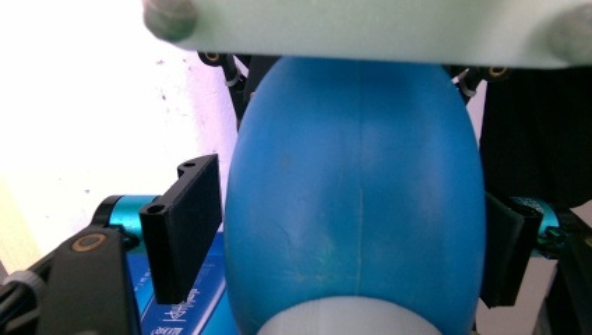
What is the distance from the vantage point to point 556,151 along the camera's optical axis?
33.6 cm

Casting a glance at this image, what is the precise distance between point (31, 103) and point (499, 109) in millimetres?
491

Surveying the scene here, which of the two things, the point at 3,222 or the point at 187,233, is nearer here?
the point at 187,233

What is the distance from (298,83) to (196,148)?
0.270 metres

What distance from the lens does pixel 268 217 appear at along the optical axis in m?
0.054

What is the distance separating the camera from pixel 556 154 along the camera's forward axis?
0.338 meters

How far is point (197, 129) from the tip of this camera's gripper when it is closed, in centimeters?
21.9

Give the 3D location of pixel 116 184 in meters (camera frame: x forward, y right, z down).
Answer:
(0.330, -0.197, 0.019)

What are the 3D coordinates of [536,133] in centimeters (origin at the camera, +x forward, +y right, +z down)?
(33.5, 26.8, -3.8)

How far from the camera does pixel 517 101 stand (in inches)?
13.00

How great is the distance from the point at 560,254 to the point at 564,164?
0.363 metres

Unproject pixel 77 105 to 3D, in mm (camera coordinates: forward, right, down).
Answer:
(299, -217, -62)

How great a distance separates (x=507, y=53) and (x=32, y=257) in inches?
21.02

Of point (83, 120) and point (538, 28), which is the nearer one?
point (538, 28)

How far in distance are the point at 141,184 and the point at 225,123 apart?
121mm

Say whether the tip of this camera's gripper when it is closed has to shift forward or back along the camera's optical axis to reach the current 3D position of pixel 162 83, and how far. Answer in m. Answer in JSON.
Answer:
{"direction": "forward", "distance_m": 0.171}

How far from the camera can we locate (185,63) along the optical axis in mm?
277

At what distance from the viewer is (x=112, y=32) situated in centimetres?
27.1

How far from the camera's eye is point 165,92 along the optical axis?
0.288 m

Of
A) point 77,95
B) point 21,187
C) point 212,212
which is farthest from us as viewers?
point 21,187

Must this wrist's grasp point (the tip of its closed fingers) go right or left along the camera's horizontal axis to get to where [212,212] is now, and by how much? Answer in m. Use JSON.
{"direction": "left", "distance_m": 0.040}

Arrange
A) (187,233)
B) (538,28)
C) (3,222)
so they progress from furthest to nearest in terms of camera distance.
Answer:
(3,222) > (187,233) > (538,28)

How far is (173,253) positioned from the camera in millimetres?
77

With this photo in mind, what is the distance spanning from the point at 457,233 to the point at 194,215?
69 millimetres

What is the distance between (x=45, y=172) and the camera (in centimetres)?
33.0

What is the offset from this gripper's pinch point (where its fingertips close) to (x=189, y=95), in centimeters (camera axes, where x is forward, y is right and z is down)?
(17.4, -11.1, -7.6)

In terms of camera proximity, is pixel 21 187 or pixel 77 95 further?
pixel 21 187
